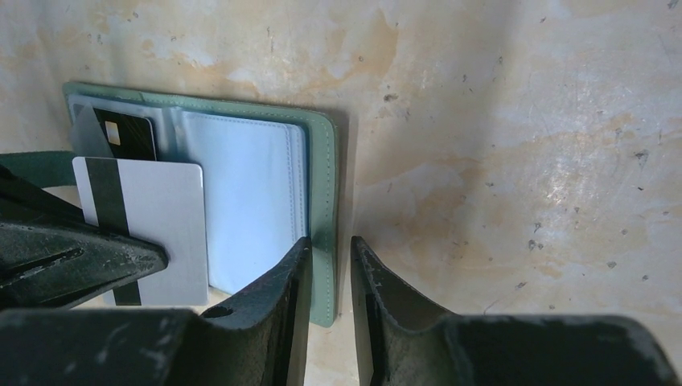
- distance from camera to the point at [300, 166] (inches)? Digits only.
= 5.5
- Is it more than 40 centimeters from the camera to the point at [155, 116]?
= no
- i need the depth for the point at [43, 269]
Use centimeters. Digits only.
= 15.7
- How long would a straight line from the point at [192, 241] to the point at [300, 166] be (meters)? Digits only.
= 0.078
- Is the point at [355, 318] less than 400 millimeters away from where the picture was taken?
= yes
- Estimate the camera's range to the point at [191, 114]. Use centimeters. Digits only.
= 15.2
